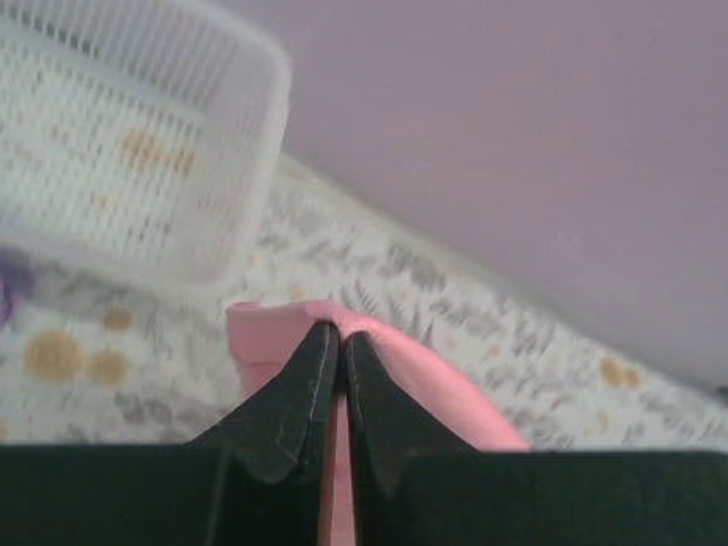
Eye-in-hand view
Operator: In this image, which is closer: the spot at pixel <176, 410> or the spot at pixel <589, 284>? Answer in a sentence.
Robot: That would be the spot at pixel <176, 410>.
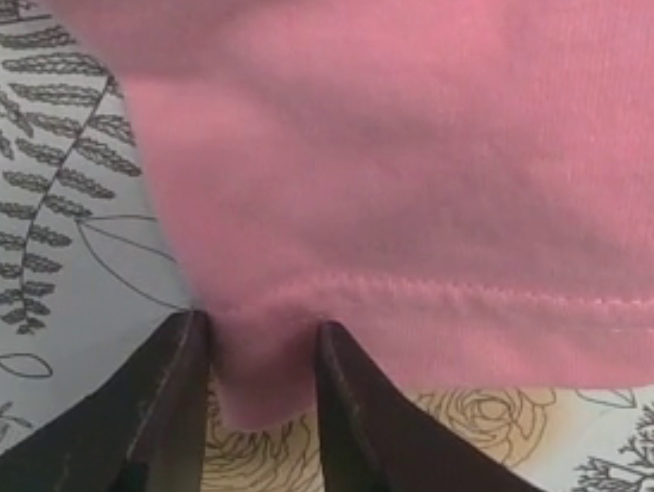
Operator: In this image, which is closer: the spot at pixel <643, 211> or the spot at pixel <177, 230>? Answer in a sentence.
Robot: That would be the spot at pixel <643, 211>.
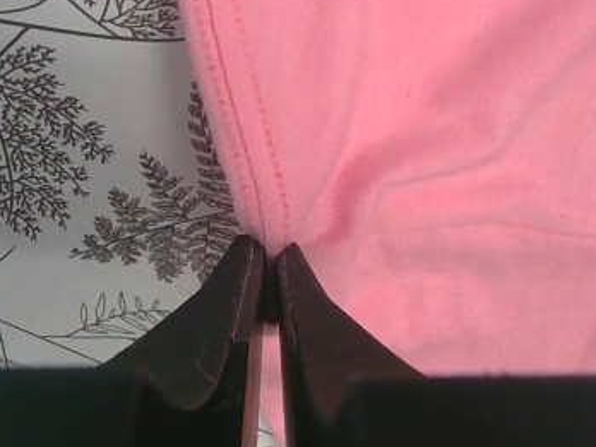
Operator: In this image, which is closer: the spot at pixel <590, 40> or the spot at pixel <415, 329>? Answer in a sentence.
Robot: That would be the spot at pixel <590, 40>.
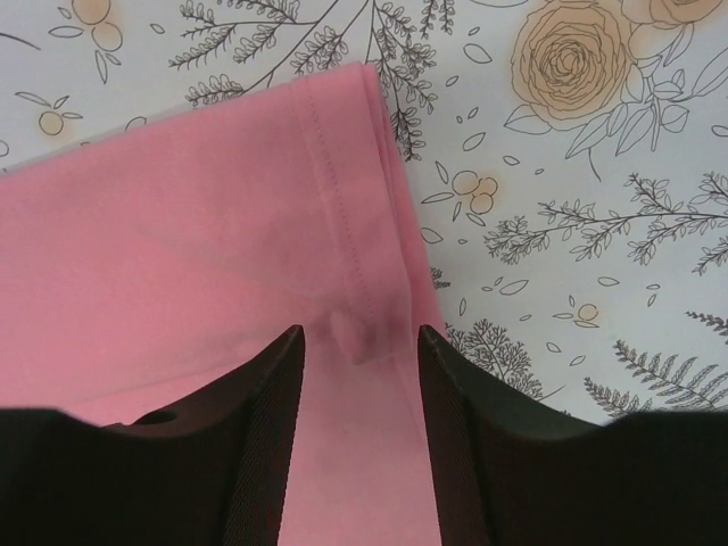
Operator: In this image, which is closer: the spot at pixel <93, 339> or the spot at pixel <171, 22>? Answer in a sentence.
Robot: That would be the spot at pixel <171, 22>.
